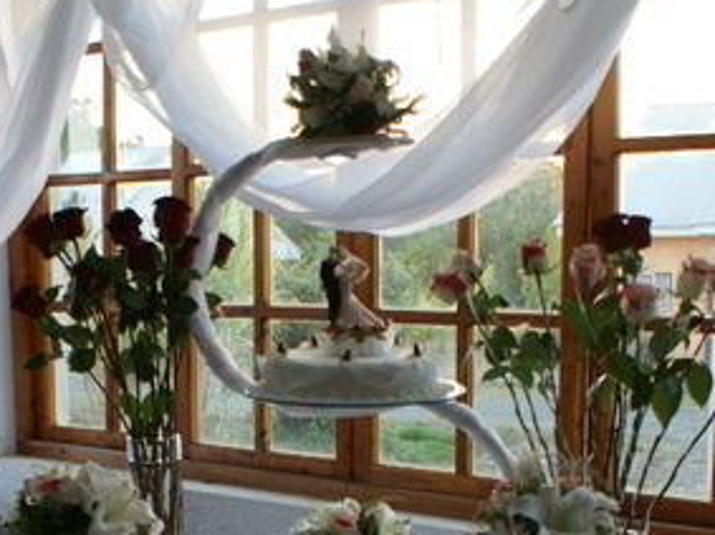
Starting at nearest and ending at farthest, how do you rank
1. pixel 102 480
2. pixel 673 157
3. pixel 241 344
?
pixel 102 480 → pixel 673 157 → pixel 241 344

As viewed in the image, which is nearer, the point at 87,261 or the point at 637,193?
the point at 87,261

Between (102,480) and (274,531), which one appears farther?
(274,531)

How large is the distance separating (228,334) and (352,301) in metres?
1.24

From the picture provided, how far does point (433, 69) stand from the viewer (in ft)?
8.09

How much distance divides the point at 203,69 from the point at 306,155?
86cm

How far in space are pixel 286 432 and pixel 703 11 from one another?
1.46 m

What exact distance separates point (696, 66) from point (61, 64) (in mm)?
1536

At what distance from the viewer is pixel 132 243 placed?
209 cm

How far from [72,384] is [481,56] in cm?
185

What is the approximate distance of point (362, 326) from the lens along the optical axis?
199cm

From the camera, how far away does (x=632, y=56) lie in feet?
8.37

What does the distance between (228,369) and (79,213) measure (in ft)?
1.23

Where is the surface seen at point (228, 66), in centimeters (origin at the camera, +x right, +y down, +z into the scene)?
(-29, -45, 282)

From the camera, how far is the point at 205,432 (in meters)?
3.30

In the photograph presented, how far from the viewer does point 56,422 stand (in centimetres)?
372

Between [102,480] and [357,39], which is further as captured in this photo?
[357,39]

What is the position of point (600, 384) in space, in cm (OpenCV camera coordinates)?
(40, 20, 201)

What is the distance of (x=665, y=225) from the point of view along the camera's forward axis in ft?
8.26

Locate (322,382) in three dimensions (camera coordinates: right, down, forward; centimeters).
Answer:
(-6, 18, 189)

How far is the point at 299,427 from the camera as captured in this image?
311 centimetres

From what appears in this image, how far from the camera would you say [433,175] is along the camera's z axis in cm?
241

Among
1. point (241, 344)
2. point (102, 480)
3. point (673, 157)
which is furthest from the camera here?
point (241, 344)
